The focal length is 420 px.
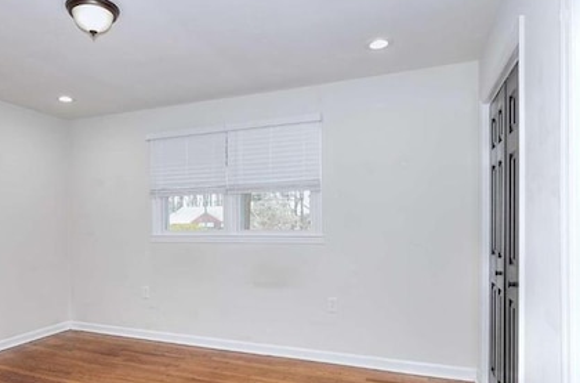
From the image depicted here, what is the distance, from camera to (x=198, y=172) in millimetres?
4174

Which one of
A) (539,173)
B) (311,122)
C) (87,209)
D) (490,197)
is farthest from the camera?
(87,209)

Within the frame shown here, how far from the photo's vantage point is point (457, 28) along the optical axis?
2.87m

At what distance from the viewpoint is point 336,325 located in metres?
3.67

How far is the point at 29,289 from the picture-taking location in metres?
4.03

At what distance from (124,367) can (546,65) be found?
3.46 metres

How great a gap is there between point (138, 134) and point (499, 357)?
147 inches

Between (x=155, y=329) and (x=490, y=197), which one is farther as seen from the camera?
(x=155, y=329)

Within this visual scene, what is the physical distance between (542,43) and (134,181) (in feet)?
12.2

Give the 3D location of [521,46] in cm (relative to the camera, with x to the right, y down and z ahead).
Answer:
(96, -61, 200)

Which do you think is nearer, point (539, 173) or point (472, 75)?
point (539, 173)

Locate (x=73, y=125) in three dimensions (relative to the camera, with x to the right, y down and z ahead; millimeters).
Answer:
(-2503, -769, 4656)

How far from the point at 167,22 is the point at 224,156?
67.0 inches

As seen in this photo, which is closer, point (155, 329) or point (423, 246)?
point (423, 246)

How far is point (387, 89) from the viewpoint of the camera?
3687 mm

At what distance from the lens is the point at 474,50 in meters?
3.24

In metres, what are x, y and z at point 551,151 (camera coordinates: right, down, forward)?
(0.85, -0.12, 1.53)

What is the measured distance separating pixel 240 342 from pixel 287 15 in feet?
9.33

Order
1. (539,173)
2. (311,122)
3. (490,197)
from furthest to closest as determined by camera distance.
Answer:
(311,122) > (490,197) > (539,173)

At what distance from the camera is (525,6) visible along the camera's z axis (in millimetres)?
1990

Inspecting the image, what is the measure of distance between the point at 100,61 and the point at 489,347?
11.4 feet

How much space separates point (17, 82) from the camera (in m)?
3.37

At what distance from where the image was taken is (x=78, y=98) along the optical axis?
12.8 ft
